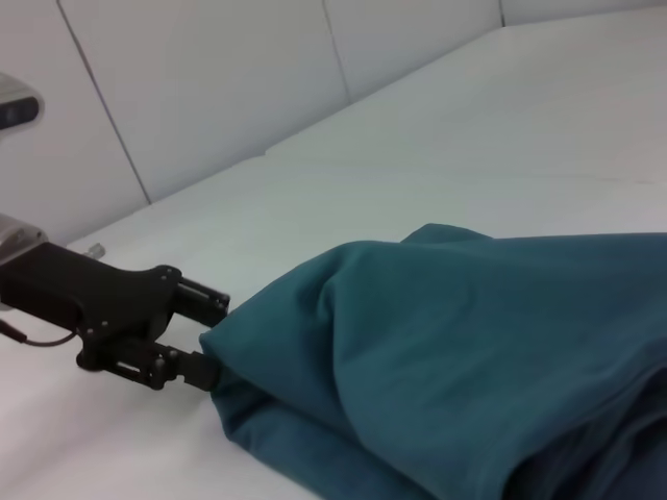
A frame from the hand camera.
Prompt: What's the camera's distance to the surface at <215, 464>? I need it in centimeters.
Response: Approximately 35.5 centimeters.

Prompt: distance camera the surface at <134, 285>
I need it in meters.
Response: I'd estimate 0.413 meters.

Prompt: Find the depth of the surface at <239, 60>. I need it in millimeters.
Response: Depth: 944 millimeters.

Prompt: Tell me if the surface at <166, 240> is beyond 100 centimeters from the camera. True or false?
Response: False

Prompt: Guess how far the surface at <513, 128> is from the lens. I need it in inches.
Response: The camera is 27.8 inches from the surface at <513, 128>.

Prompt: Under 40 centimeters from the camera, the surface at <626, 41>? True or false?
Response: False

